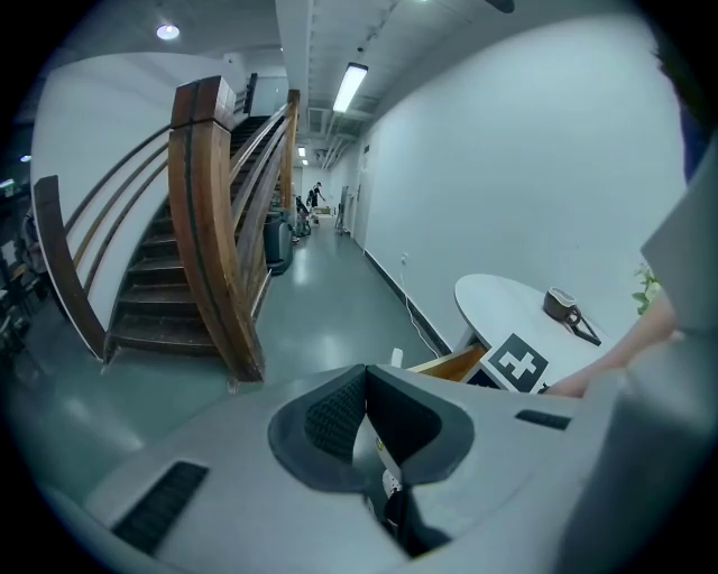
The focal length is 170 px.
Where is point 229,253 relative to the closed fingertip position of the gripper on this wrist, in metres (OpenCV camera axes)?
(-0.485, -0.162, 0.403)

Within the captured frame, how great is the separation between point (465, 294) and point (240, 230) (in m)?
1.167

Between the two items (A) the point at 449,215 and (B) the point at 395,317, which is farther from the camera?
(B) the point at 395,317

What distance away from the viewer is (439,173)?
3.523 ft

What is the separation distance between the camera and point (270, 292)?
1526mm

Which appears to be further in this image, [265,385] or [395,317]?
[395,317]

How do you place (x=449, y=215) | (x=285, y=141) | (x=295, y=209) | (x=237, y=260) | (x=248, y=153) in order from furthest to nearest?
(x=295, y=209) → (x=285, y=141) → (x=449, y=215) → (x=248, y=153) → (x=237, y=260)

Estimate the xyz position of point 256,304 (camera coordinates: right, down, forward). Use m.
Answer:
(-0.836, 0.160, 1.205)

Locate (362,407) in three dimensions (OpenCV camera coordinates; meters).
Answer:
(0.000, 0.080, 0.095)

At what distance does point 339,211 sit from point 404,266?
261.5 cm

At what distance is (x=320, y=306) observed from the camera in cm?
146.1

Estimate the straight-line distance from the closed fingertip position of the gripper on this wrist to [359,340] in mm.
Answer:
1132

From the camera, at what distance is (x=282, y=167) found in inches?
71.89

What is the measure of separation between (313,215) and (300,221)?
3.501 ft

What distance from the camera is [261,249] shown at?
55.44 inches

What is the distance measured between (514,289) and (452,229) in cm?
70.8

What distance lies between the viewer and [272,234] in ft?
5.215

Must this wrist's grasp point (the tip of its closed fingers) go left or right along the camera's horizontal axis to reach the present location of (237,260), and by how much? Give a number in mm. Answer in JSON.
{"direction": "left", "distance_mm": 508}

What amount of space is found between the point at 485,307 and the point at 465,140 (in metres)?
1.147

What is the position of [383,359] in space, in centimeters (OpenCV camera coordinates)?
(13.7, 50.0, 106.4)

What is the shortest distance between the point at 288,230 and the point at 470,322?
6.748ft

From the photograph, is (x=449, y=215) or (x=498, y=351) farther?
(x=449, y=215)

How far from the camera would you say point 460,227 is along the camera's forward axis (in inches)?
37.83

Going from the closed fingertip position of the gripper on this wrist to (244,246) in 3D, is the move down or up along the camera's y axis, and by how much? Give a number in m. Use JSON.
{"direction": "up", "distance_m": 0.259}

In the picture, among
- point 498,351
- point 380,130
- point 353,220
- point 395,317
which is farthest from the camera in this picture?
point 353,220

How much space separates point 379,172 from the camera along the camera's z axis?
2.073m

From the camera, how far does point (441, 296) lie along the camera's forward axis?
3.841ft
